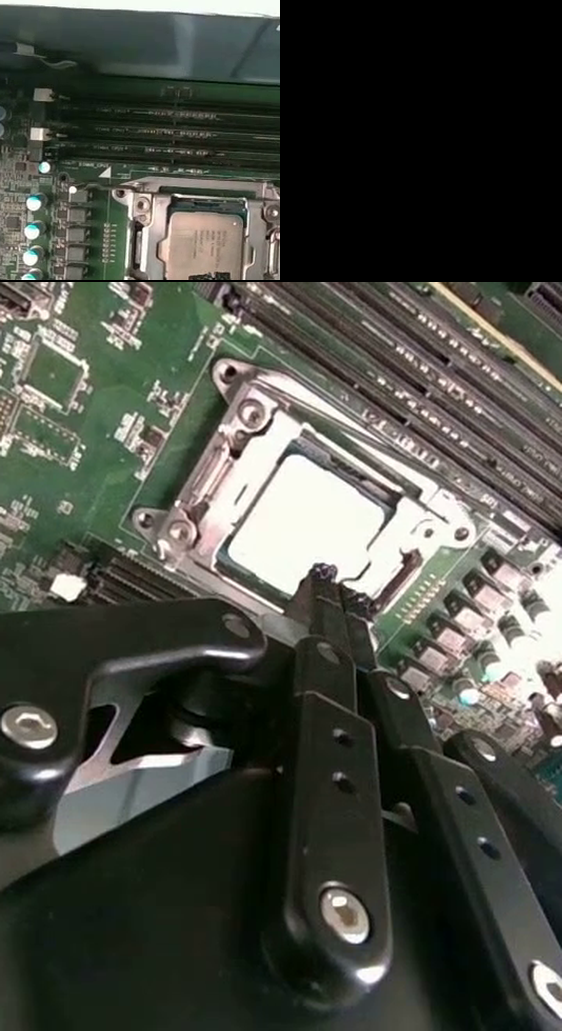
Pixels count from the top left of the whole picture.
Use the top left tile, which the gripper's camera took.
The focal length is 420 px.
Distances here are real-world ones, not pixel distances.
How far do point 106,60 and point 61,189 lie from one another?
0.076 m

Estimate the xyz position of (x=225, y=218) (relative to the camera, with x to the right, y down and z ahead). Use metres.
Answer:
(0.045, 0.041, 0.216)

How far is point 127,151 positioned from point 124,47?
7.1cm

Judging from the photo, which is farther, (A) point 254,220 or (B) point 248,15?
(A) point 254,220

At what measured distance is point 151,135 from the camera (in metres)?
0.228

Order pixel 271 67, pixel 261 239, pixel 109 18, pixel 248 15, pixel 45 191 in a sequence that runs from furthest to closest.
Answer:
pixel 45 191
pixel 261 239
pixel 271 67
pixel 109 18
pixel 248 15

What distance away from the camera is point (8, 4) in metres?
0.085

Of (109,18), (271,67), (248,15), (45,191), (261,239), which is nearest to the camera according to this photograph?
(248,15)

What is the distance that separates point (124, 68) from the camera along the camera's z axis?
0.216 m

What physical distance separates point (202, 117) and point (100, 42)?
3.06 inches

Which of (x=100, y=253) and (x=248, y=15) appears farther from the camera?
(x=100, y=253)

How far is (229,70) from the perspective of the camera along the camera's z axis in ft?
0.636

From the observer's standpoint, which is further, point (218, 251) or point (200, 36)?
point (218, 251)

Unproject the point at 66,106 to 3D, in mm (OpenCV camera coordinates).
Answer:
(-39, -18, 231)

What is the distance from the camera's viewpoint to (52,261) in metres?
0.235

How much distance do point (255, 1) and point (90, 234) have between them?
180mm

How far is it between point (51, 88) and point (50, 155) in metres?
0.036

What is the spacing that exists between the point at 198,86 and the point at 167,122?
0.026m

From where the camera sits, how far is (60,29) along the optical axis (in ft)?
0.519

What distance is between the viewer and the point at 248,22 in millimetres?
116

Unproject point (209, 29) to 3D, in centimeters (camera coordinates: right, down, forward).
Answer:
(2.1, -3.4, 12.8)

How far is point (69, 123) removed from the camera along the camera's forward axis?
23.2 centimetres

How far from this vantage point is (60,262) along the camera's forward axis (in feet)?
0.767
